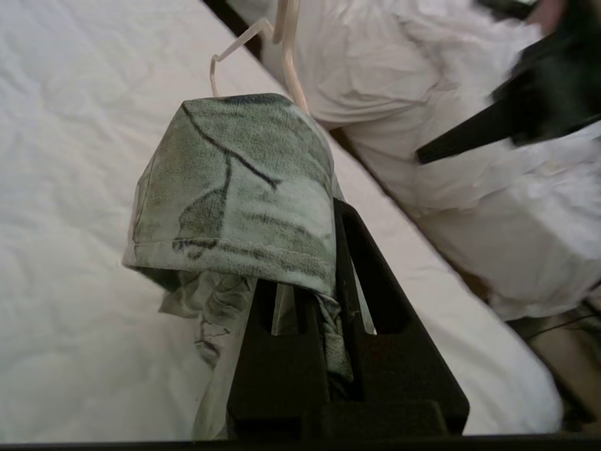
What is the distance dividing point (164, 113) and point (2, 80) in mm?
218

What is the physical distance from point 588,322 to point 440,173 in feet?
3.60

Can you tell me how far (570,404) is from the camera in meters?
1.34

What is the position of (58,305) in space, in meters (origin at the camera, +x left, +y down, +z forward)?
(0.249, 0.082, 0.401)

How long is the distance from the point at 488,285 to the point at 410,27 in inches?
28.80

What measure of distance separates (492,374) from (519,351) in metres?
0.08

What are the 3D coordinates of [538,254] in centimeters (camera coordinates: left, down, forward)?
(-58.6, 7.2, 102.8)

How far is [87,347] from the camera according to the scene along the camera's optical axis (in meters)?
0.40

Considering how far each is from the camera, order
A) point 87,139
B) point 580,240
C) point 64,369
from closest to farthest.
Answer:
point 64,369 → point 87,139 → point 580,240

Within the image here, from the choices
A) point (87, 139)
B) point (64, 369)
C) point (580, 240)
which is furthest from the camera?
point (580, 240)

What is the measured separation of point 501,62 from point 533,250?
19.58 inches

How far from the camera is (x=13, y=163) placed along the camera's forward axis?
469 millimetres

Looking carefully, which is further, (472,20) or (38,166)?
(472,20)

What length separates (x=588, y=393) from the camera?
1440 millimetres

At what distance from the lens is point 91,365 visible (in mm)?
387

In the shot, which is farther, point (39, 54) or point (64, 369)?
point (39, 54)

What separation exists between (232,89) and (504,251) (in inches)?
31.89

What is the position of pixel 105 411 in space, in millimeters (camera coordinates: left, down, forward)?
(183, 174, 366)

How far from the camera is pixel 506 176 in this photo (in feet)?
3.39

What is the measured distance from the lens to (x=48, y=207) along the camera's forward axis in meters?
0.45

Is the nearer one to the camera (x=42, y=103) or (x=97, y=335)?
(x=97, y=335)

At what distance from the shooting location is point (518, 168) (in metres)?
1.04

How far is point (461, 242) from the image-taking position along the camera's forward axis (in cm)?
114.6
